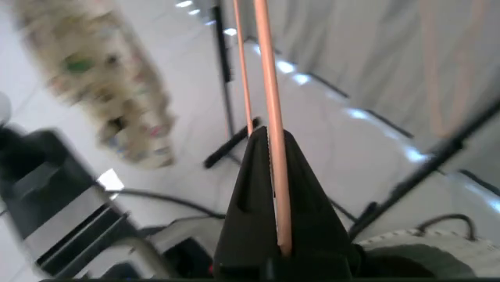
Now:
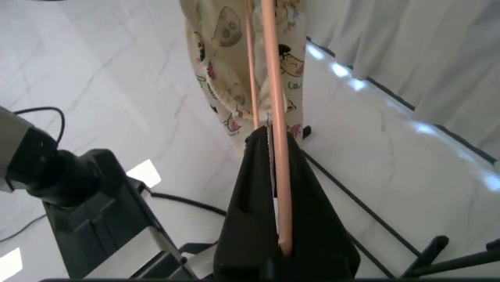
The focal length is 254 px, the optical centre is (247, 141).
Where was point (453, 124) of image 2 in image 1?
[380, 109]
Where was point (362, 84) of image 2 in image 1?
[306, 78]
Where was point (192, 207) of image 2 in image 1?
[150, 199]
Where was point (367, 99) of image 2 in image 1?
[310, 92]
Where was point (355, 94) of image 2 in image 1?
[299, 87]
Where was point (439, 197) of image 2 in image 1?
[371, 171]
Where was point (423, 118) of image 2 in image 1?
[356, 105]
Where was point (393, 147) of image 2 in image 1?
[332, 132]
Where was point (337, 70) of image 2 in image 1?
[283, 66]
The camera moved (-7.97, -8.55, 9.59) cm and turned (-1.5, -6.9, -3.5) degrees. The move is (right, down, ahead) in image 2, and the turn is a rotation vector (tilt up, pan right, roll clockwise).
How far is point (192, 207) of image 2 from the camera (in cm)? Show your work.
Same point in image 1: (150, 199)
Lens distortion: small
Without the rotation = (150, 199) rotated by (1.5, 6.9, 3.5) degrees = (181, 185)
Disparity in y = 185 - 207 = -22 px
Pixels from centre = 185 - 141 = 44 px
Depth = (focal length * move down - pixels from centre * move ahead) / disparity = (254 * (-8.55) - 44 * 9.59) / (-22) = (-2171.7 - 421.96) / (-22) = -2593.66 / (-22) = 117.9 cm
